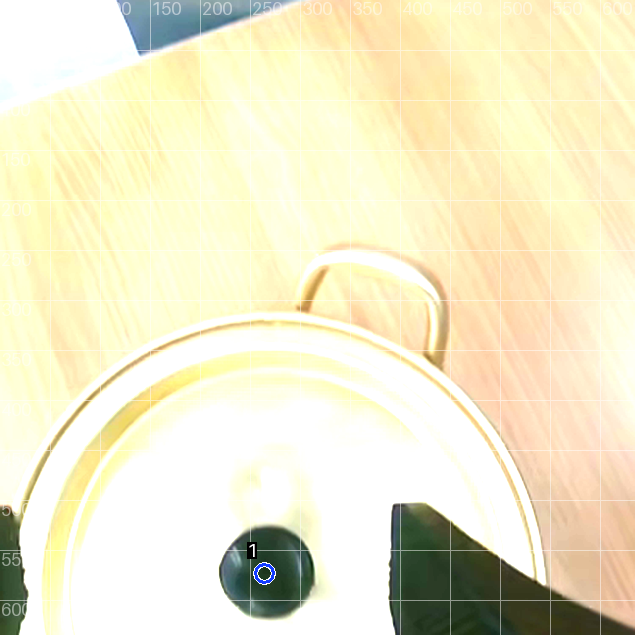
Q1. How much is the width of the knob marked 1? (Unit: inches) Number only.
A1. 1.0

